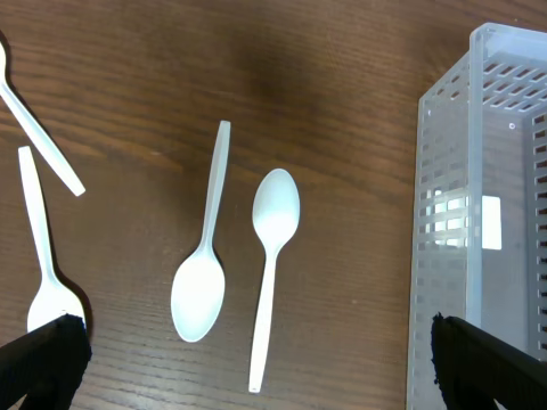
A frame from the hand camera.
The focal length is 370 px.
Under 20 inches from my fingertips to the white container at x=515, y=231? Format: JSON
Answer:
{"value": true}
